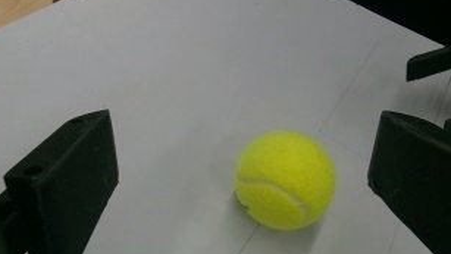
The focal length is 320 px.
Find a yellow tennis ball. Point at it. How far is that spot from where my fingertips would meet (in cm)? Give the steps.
Where the fingertips would meet: pixel (237, 141), depth ≈ 10.8 cm
Yellow tennis ball: pixel (284, 169), depth ≈ 18.9 cm
Forward = object depth - fingertip depth = 18.9 - 10.8 = 8.1 cm
Right of the fingertips ≈ 3.1 cm
Down from the fingertips ≈ 1.3 cm
Straight-line distance = sqrt(forward^2 + right^2 + down^2) = sqrt(8.1^2 + 3.1^2 + 1.3^2) = 8.8 cm
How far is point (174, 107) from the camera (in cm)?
28.1
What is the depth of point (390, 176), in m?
0.092
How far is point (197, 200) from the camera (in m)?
0.236
